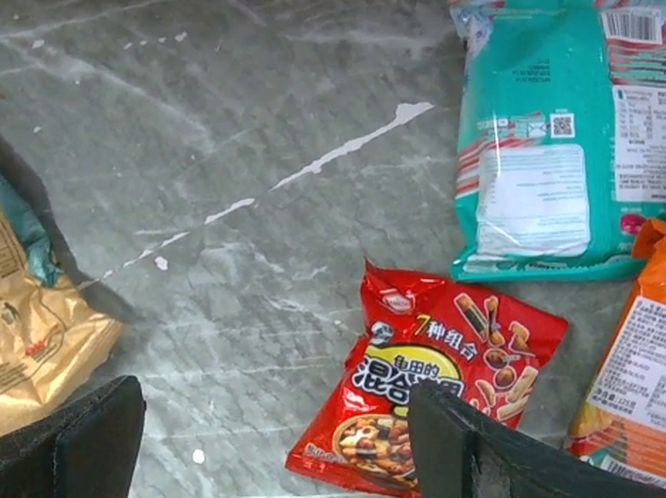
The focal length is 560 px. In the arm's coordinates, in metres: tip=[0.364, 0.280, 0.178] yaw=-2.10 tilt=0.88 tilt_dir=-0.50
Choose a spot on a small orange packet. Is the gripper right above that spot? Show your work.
Small orange packet: at (662, 392)
Where the gripper would land: (301, 349)
Gap right in the image ≈ 0.182 m
Gap up in the image ≈ -0.019 m
Image right, in the arm's axes = (cos(yaw), sin(yaw)) = (cos(-2.10), sin(-2.10)) = (-0.505, -0.863)
Image up, in the arm's axes = (-sin(yaw), cos(yaw)) = (0.863, -0.505)
Move = gap right · image right + gap up · image up = 0.182 · (-0.505, -0.863) + (-0.019) · (0.863, -0.505) = (-0.108, -0.147) m
Goal = tip + move = (0.364, 0.280) + (-0.108, -0.147) = (0.256, 0.133) m
Distance to move = √((-0.108)² + (-0.147)²) = 0.182 m
Lined up (within 0.02 m)? 0.182 ≥ 0.02, so no
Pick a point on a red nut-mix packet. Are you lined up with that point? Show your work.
Red nut-mix packet: at (470, 338)
Where the gripper would land: (301, 349)
Gap right in the image ≈ 0.083 m
Gap up in the image ≈ 0.009 m
Image right, in the arm's axes = (cos(yaw), sin(yaw)) = (cos(-2.10), sin(-2.10)) = (-0.505, -0.863)
Image up, in the arm's axes = (-sin(yaw), cos(yaw)) = (0.863, -0.505)
Move = gap right · image right + gap up · image up = 0.083 · (-0.505, -0.863) + 0.009 · (0.863, -0.505) = (-0.034, -0.076) m
Goal = tip + move = (0.364, 0.280) + (-0.034, -0.076) = (0.330, 0.204) m
Distance to move = √((-0.034)² + (-0.076)²) = 0.083 m
Lined up (within 0.02 m)? 0.083 ≥ 0.02, so no
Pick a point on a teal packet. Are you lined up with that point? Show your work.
Teal packet: at (571, 122)
Where the gripper would land: (301, 349)
Gap right in the image ≈ 0.137 m
Gap up in the image ≈ 0.117 m
Image right, in the arm's axes = (cos(yaw), sin(yaw)) = (cos(-2.10), sin(-2.10)) = (-0.505, -0.863)
Image up, in the arm's axes = (-sin(yaw), cos(yaw)) = (0.863, -0.505)
Move = gap right · image right + gap up · image up = 0.137 · (-0.505, -0.863) + 0.117 · (0.863, -0.505) = (0.032, -0.177) m
Goal = tip + move = (0.364, 0.280) + (0.032, -0.177) = (0.396, 0.103) m
Distance to move = √(0.032² + (-0.177)²) = 0.180 m
Lined up (within 0.02 m)? 0.180 ≥ 0.02, so no
